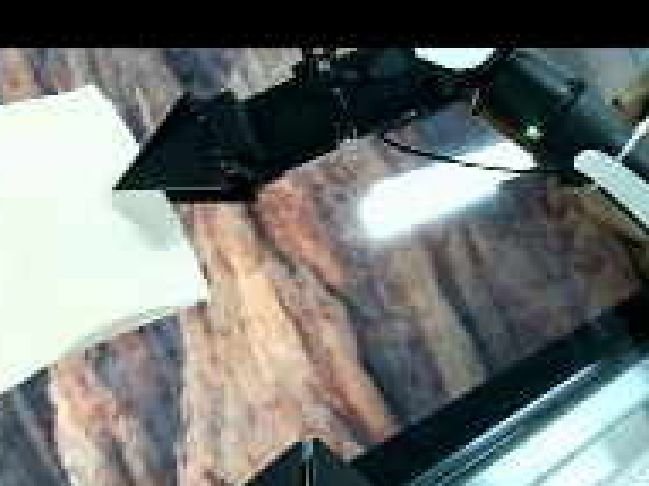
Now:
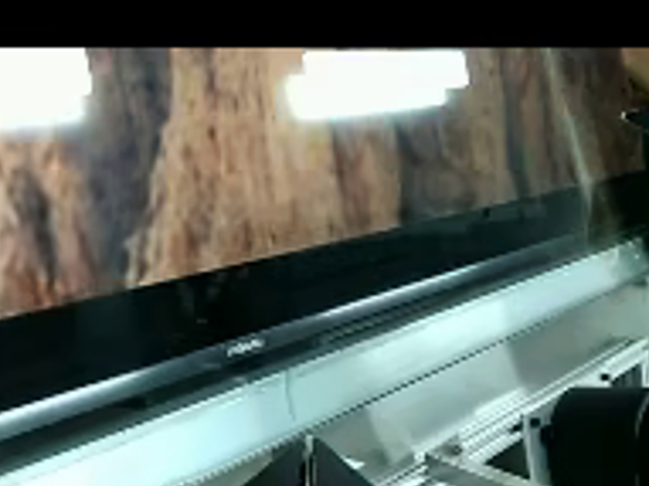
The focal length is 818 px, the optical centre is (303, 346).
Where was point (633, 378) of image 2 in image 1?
out of view
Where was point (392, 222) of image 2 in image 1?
[402, 426]
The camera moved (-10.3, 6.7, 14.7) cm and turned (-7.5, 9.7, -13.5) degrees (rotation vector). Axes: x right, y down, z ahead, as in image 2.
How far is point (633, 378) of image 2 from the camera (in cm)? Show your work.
Match in image 1: out of view, so can't triangulate
Estimated depth ≈ 80.4 cm
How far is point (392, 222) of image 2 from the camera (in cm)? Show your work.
Match in image 1: (402, 426)
Lens distortion: small
Without the rotation = (402, 426) rotated by (7.5, -9.7, 13.5) degrees = (255, 324)
Parallax in x = 255 - 392 = -137 px
Pixels from centre = 255 - 303 = -48 px
Depth = (focal length * move right - pixels from centre * move ahead) / parallax = (818 * (-10.3) - (-48) * 14.7) / (-137) = (-8425.4 - (-705.6)) / (-137) = -7719.8 / (-137) = 56.3 cm
